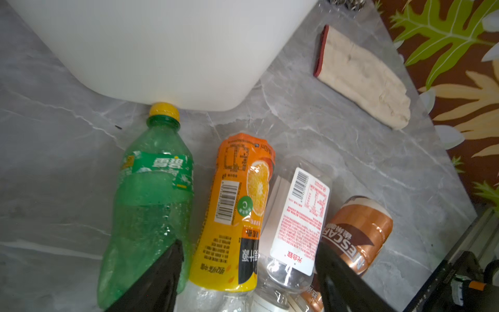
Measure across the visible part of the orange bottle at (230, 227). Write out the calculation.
Physical size ≈ 5.1 cm
Endpoints: (204, 220), (260, 235)
Size in the image = √((260 - 204)² + (235 - 220)²) = 58 px
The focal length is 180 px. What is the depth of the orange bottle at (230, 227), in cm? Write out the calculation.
Depth = focal length × physical size / size in the image = 180 × 5.1 / 58 = 15.8 cm
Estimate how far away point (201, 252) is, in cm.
14.5
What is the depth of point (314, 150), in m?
0.279
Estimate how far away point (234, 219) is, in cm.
14.8
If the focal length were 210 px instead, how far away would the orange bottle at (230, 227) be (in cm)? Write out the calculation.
Depth = focal length × physical size / size in the image = 210 × 5.1 / 58 = 18.5 cm
